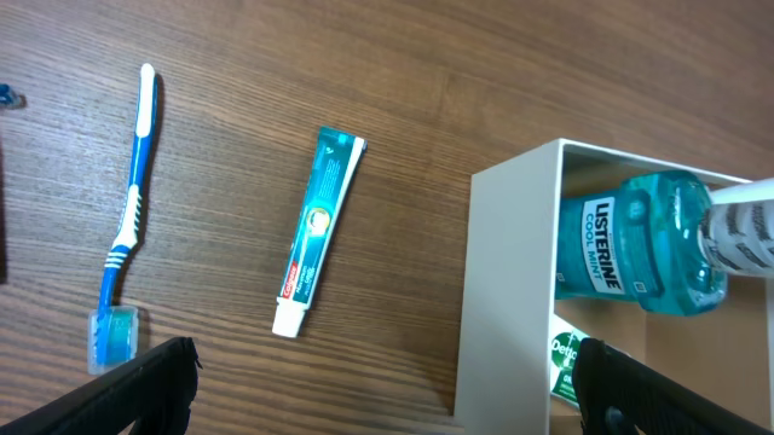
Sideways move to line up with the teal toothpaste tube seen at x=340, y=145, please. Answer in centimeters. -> Looks like 3.3 cm left.
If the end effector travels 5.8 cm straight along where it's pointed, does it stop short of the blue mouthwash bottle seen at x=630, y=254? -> Yes.
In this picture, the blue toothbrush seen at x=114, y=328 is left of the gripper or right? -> The blue toothbrush seen at x=114, y=328? left.
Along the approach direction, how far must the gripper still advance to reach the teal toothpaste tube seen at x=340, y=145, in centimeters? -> Roughly 20.1 cm ahead of the tips.
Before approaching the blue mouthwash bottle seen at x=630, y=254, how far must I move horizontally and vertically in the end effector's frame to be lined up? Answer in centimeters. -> Move the gripper 13.1 cm right and 3.7 cm down.
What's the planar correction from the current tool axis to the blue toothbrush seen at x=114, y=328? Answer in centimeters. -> The alignment correction needed for the blue toothbrush seen at x=114, y=328 in the tool frame is 15.5 cm left and 8.1 cm down.
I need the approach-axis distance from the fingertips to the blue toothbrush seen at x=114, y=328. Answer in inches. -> It's 3.9 in.
